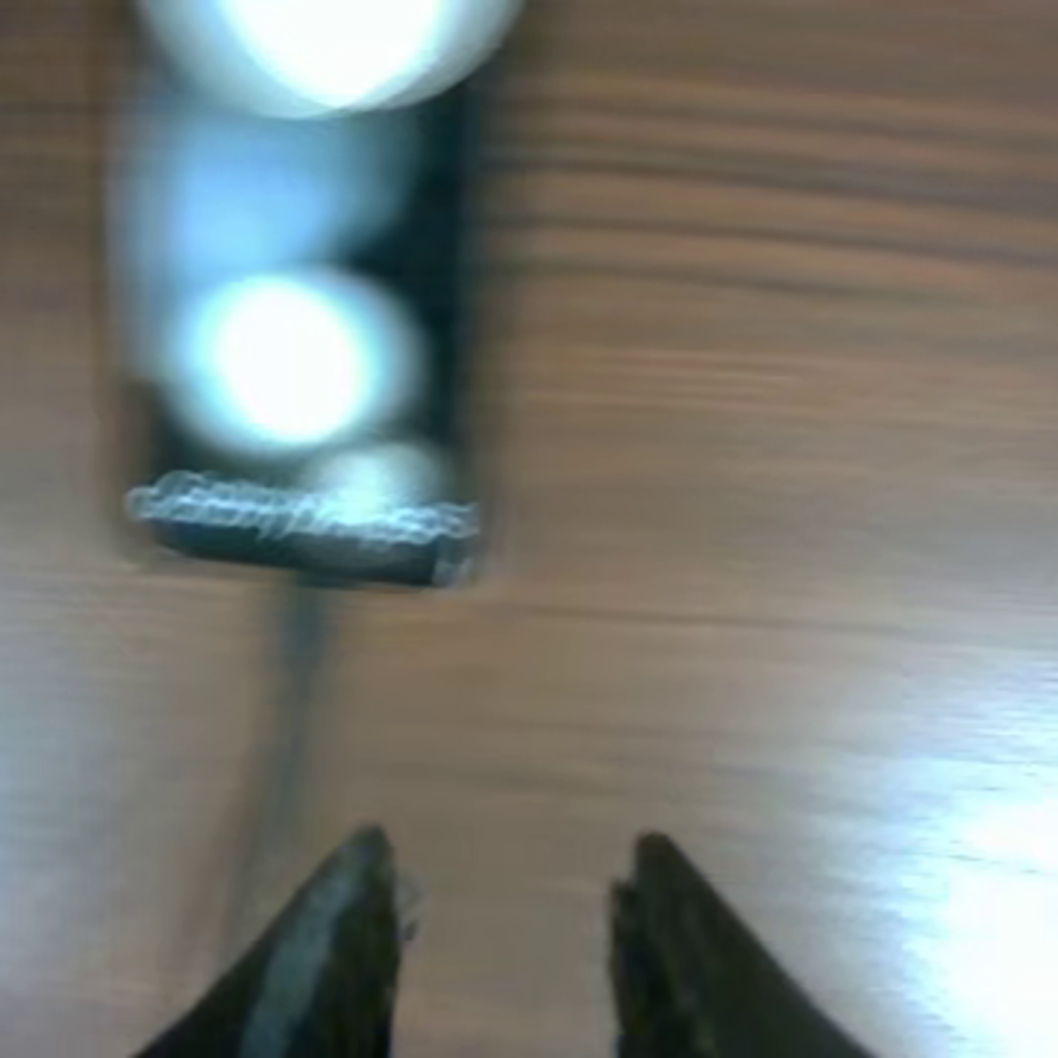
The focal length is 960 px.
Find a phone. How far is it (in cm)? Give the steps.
Position in the image: (301, 107)
Edges: (106, 271), (469, 294)
Size in the image = √((469 - 106)² + (294 - 271)²) = 364 px
Real size ≈ 7.4 cm
Distance from the camera = focal length × real size / size in the image = 960 × 7.4 / 364 = 19.5 cm
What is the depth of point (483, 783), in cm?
21.1
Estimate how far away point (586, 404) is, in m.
0.194
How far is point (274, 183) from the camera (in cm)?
18.5
